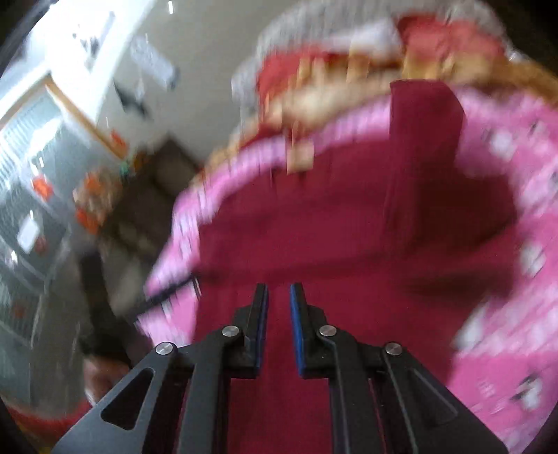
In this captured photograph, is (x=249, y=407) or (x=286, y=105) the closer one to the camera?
(x=249, y=407)

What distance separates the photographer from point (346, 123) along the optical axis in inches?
10.93

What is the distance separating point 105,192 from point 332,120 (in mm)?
2130

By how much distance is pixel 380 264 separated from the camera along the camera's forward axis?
17.2 cm

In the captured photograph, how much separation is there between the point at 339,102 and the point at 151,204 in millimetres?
2531

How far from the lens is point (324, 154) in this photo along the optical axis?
259 mm

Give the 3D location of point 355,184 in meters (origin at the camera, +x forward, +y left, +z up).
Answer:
(0.220, -0.083, 0.054)

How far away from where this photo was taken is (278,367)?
0.187 meters

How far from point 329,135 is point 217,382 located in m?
0.319

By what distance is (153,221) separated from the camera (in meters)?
2.228

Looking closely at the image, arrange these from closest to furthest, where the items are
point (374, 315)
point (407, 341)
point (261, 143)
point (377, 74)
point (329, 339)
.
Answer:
point (329, 339) < point (407, 341) < point (374, 315) < point (377, 74) < point (261, 143)

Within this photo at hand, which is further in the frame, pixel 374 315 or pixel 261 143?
pixel 261 143

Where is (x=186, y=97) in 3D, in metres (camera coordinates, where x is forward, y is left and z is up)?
(1.246, 0.688, 1.013)

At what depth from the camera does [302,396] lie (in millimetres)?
152

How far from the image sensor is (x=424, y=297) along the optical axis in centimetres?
13.6

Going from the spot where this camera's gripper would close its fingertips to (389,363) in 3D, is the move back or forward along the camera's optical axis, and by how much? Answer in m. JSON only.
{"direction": "back", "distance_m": 0.073}

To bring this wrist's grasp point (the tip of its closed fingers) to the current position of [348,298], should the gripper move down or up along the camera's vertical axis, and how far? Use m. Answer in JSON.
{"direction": "down", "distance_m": 0.022}

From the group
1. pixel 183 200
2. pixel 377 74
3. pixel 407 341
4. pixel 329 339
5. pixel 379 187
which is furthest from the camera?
pixel 183 200

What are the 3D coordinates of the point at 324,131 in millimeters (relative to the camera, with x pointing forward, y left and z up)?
(303, -70, 160)

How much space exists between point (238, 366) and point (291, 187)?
0.821ft

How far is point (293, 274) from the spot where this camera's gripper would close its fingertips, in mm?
109

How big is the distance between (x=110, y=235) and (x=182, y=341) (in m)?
2.108

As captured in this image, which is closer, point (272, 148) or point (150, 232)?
point (272, 148)

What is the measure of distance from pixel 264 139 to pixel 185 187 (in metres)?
2.067

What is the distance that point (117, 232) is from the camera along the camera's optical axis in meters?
1.761

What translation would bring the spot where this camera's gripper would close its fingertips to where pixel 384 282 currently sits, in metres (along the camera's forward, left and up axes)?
(0.035, -0.088, -0.004)

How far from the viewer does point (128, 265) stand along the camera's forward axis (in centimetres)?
203.7
